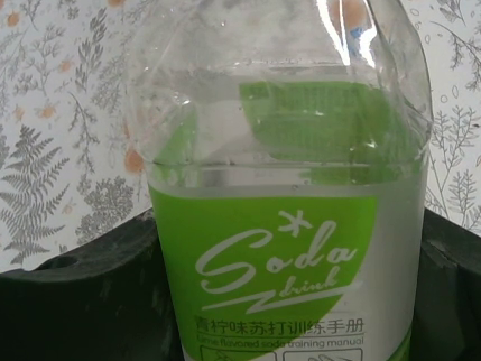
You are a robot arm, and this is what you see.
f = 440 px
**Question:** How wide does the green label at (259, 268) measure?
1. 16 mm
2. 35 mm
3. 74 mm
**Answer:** 2

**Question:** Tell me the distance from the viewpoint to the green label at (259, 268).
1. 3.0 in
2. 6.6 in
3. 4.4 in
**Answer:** 1

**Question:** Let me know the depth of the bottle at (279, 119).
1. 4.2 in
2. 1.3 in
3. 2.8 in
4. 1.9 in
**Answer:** 3

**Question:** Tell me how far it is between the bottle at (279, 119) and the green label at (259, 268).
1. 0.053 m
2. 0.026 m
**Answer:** 2

